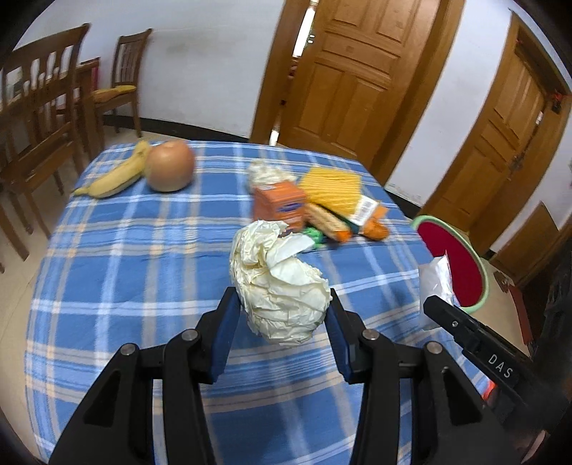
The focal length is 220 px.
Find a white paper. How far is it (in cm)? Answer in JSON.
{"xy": [285, 294], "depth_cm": 9.7}
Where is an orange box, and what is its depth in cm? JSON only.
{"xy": [281, 200], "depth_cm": 21.6}
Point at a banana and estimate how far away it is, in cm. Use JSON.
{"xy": [124, 175], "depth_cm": 22.6}
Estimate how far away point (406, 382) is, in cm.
16.3
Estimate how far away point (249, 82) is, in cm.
111.8
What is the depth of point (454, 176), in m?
1.152
